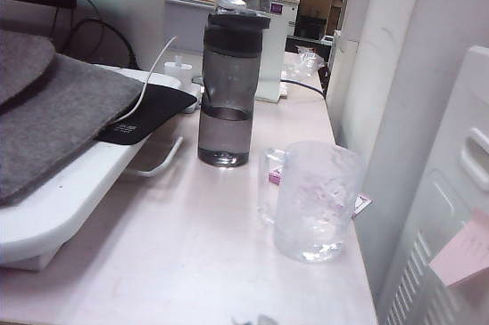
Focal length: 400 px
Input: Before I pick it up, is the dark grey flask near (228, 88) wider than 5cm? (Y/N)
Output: Y
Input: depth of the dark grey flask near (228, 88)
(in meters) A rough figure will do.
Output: Estimated at 0.51m.
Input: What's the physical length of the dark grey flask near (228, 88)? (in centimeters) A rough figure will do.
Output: Estimated 20cm.
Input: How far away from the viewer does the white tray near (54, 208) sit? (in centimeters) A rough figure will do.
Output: It's 32cm away.
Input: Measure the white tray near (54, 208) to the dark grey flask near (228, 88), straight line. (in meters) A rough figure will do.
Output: That's roughly 0.26m.
